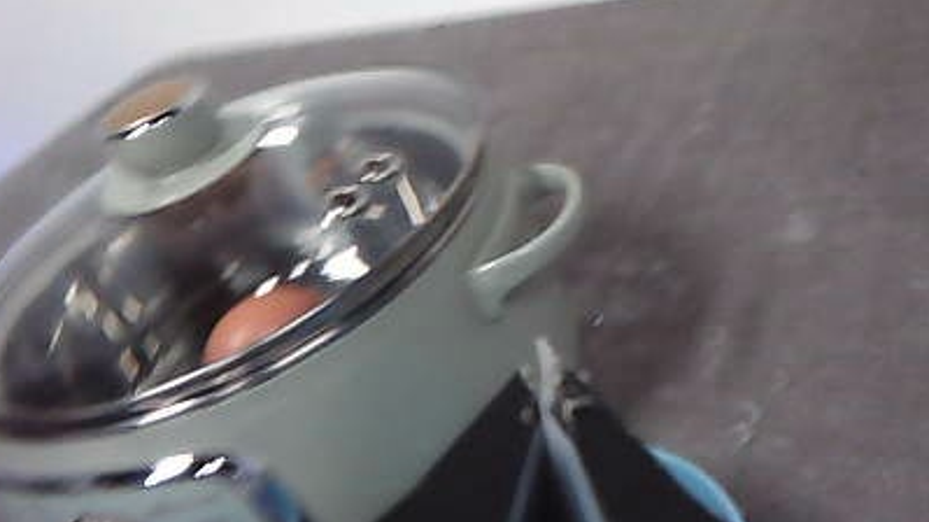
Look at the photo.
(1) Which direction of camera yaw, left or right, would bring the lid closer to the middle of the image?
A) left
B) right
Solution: A
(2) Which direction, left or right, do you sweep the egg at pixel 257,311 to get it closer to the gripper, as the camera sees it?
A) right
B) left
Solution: A
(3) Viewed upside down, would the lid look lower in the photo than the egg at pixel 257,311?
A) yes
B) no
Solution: A
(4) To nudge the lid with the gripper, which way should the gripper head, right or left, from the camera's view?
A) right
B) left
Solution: B
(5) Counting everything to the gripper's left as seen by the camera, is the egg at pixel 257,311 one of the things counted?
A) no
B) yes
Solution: B
